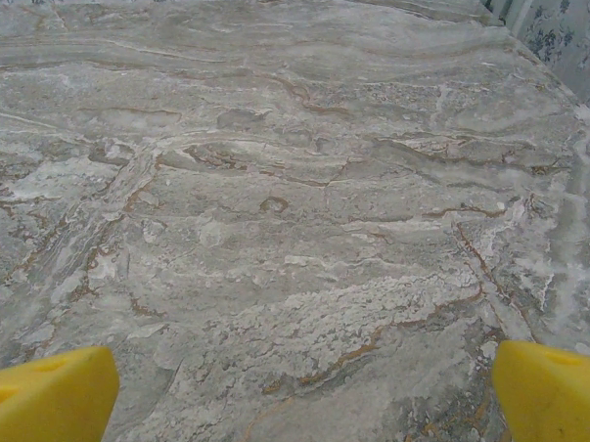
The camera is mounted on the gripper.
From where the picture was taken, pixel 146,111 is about 252 mm away.
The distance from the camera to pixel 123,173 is 216 mm.
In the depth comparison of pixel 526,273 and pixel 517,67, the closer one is pixel 526,273.
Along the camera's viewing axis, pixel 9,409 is 65 mm out.
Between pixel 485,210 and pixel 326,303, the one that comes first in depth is pixel 326,303.
